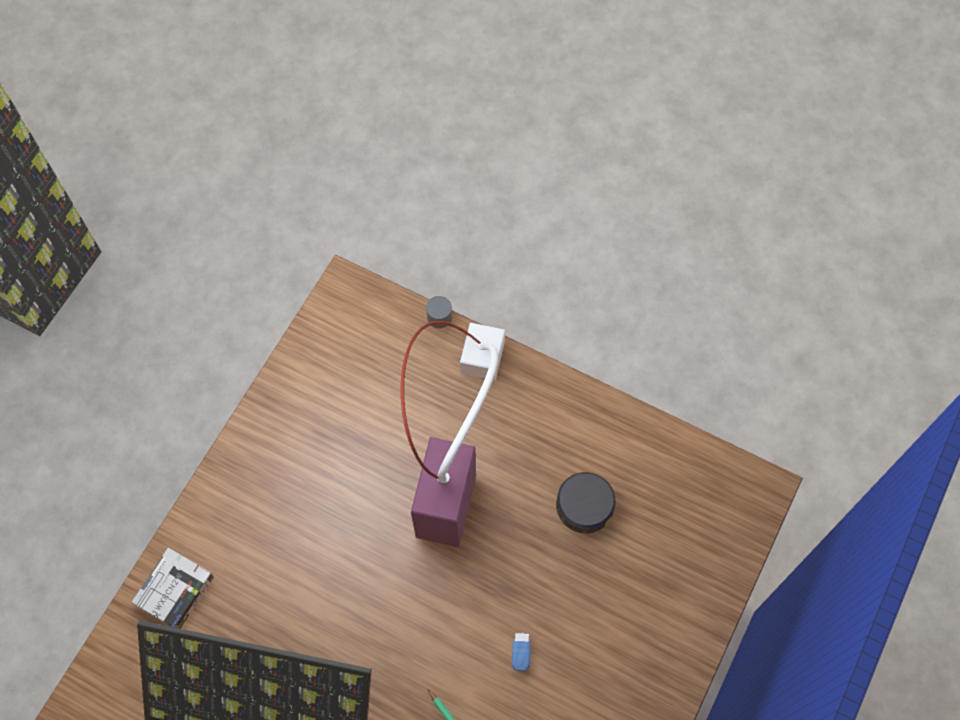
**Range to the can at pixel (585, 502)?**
around 1.80 m

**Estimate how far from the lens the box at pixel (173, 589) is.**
around 1.76 m

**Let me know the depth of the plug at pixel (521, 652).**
around 1.74 m

